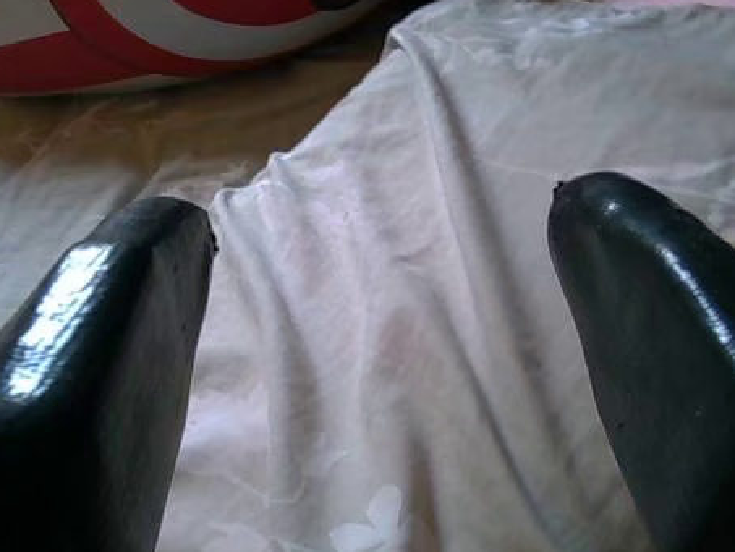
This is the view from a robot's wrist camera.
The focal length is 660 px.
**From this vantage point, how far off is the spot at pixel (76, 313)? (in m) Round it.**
The spot at pixel (76, 313) has a depth from the camera of 0.06 m.

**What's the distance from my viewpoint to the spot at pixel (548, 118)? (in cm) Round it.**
The spot at pixel (548, 118) has a depth from the camera of 39 cm.

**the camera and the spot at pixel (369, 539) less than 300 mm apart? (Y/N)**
Y

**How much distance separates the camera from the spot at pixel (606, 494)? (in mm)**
Looking through the camera, the spot at pixel (606, 494) is about 221 mm away.

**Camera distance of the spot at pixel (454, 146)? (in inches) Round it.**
From the lens, the spot at pixel (454, 146) is about 15 in away.

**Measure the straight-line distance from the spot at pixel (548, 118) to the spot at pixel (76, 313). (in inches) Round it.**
The 3D distance between the spot at pixel (548, 118) and the spot at pixel (76, 313) comes to 14 in.

